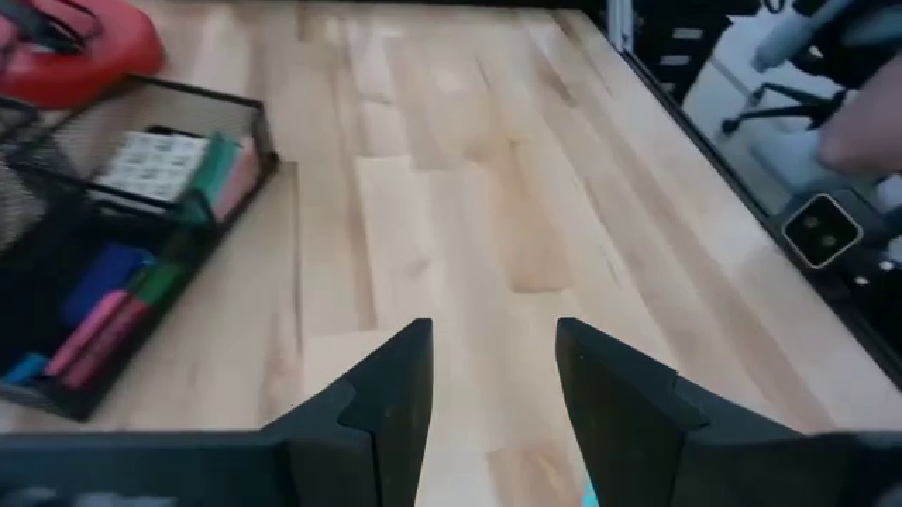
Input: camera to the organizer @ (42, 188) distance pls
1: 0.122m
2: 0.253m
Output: 2
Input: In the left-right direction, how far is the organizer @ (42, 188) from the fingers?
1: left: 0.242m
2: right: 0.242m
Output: 1
